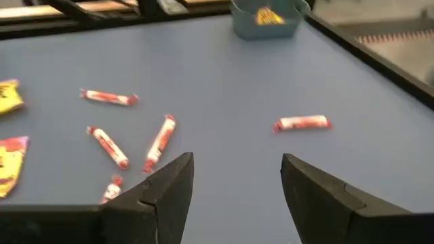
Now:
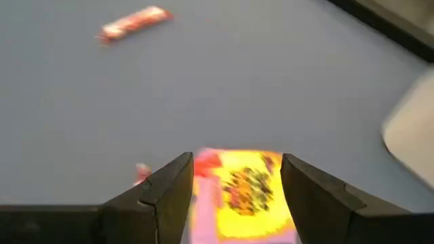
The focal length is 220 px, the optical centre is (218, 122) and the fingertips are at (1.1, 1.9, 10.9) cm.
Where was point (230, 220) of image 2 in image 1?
out of view
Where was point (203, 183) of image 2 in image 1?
out of view
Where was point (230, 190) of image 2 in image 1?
out of view
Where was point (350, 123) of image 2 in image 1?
out of view
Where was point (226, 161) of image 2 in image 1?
out of view
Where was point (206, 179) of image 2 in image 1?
out of view
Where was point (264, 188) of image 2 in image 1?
out of view
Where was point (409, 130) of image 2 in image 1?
out of view
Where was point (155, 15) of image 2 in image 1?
[319, 122]
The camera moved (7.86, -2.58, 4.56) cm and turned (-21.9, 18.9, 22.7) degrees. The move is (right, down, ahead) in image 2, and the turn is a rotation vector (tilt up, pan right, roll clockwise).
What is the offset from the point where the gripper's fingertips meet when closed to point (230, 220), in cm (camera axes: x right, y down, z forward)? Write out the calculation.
Match in image 1: out of view, so can't triangulate
Estimated depth ≈ 17.1 cm
Right of the camera = (x - centre x) × depth / focal length = (230 - 218) × 17.1 / 220 = 0.9 cm
Down from the camera = (y - centre y) × depth / focal length = (220 - 122) × 17.1 / 220 = 7.6 cm
Offset = (right, down, depth) - fingertips = (0.9, 7.6, 17.1) - (1.1, 1.9, 10.9) = (-0.2, 5.7, 6.2) cm
Between the fingers? no
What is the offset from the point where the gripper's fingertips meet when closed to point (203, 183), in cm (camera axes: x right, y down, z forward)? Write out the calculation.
Match in image 1: out of view, so can't triangulate
Estimated depth ≈ 17.7 cm
Right of the camera = (x - centre x) × depth / focal length = (203 - 218) × 17.7 / 220 = -1.2 cm
Down from the camera = (y - centre y) × depth / focal length = (183 - 122) × 17.7 / 220 = 4.9 cm
Offset = (right, down, depth) - fingertips = (-1.2, 4.9, 17.7) - (1.1, 1.9, 10.9) = (-2.3, 3.0, 6.8) cm
Between the fingers? no
